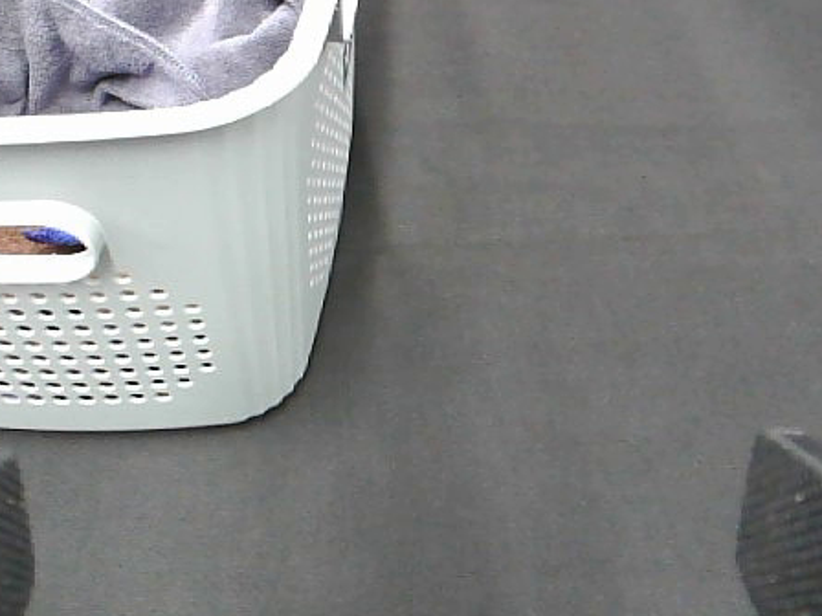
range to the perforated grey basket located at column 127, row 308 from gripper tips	22.4 cm
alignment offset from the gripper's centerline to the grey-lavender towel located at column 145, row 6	Left by 11.6 cm, then up by 3.2 cm
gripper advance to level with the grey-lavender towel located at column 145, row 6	39.1 cm
